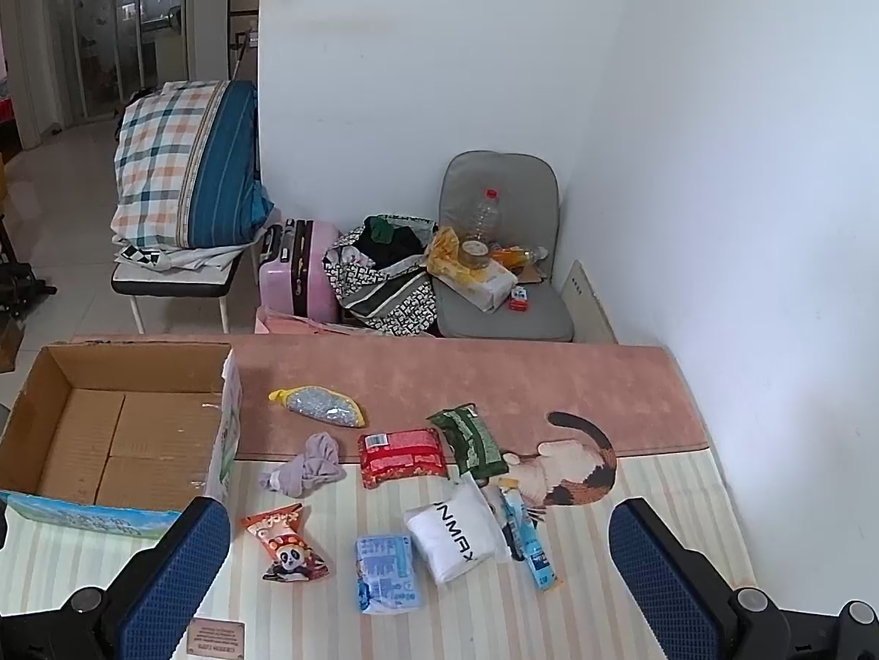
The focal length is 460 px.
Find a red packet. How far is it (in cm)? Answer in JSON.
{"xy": [400, 455], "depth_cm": 60.7}
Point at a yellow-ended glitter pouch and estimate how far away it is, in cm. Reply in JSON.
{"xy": [322, 406], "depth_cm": 63.3}
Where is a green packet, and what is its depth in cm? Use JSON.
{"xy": [470, 446], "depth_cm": 61.2}
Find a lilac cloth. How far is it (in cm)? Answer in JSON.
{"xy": [308, 465], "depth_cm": 56.4}
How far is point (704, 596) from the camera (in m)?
0.066
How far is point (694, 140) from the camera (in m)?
0.719
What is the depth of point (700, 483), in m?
0.650
